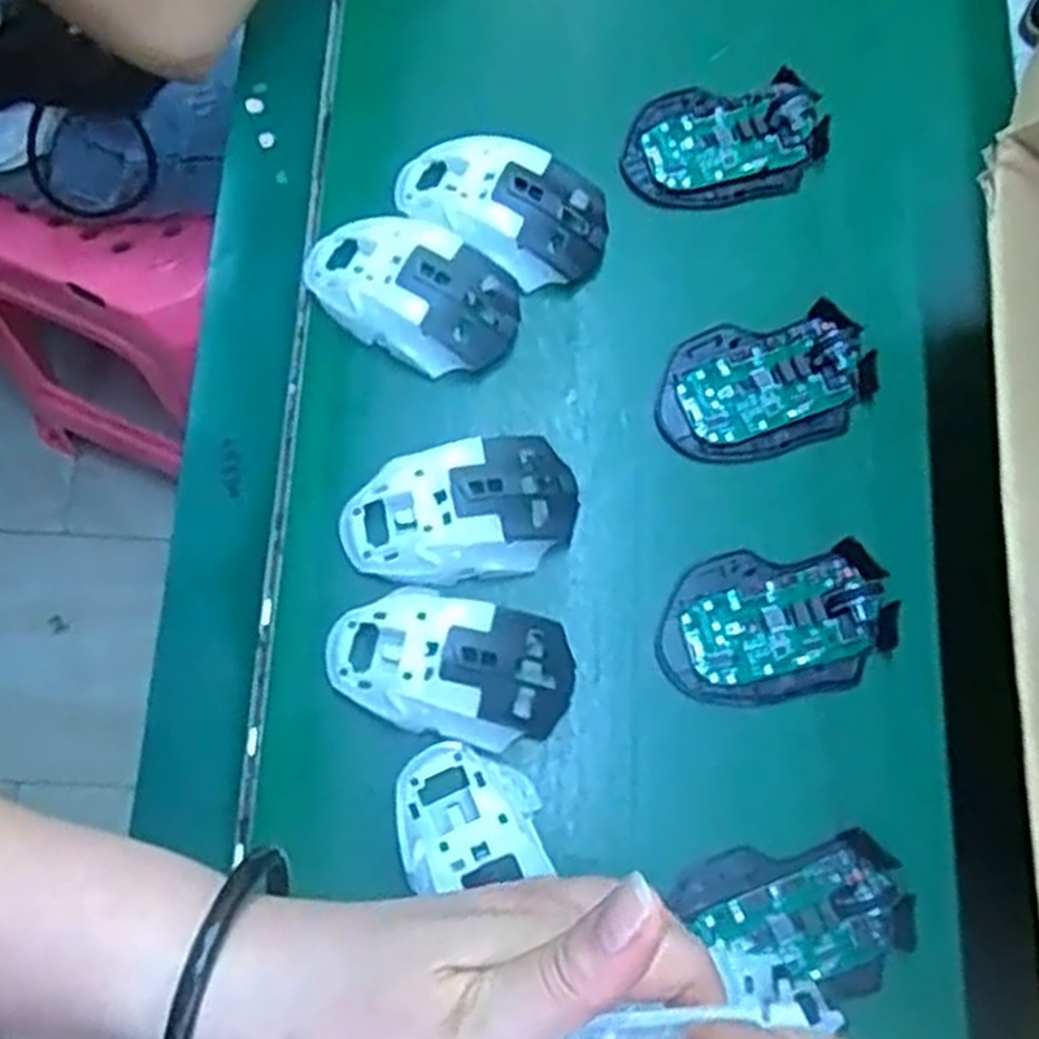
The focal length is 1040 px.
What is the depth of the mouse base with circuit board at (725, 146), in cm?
58.3
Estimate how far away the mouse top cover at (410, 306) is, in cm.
54.4
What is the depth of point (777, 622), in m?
0.50
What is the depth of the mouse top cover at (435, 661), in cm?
49.1
